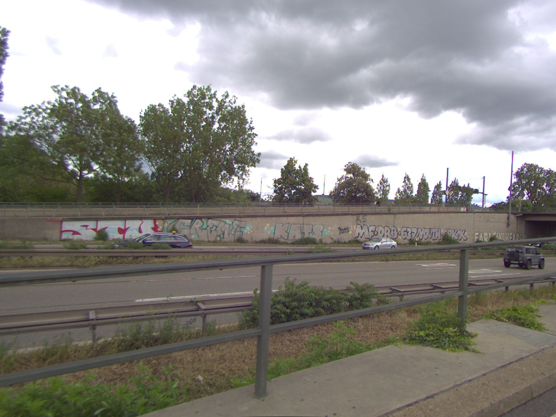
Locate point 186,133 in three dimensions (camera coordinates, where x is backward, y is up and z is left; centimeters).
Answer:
(-3850, 808, 1021)

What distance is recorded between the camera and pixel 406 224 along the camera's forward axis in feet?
167

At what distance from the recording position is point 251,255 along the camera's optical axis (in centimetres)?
2057

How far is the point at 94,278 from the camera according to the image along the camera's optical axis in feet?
43.9

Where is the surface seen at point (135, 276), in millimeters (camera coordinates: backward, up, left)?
(-14002, -2661, 5800)

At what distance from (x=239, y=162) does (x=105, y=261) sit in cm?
3476

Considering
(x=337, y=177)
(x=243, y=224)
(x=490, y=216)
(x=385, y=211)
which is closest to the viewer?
(x=243, y=224)

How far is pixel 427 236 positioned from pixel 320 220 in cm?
2211

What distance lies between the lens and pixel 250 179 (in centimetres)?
5237

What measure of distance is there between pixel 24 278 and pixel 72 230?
18.0 metres

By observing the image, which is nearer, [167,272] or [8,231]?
[167,272]

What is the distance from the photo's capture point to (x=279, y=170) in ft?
175

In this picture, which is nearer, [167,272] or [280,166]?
[167,272]

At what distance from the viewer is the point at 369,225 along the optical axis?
46532mm

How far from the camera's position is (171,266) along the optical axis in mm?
17238

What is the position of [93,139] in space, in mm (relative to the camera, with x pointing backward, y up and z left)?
(-34932, 6636, 18593)

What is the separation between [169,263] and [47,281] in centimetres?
594

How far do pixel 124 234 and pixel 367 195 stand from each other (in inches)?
1598

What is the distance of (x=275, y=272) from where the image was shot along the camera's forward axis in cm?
1648

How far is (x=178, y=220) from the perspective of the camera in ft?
109

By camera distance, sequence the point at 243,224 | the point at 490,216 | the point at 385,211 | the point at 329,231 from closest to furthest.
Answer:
the point at 243,224 < the point at 329,231 < the point at 385,211 < the point at 490,216

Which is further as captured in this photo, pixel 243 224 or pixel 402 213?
pixel 402 213

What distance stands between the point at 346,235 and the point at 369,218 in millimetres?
4655
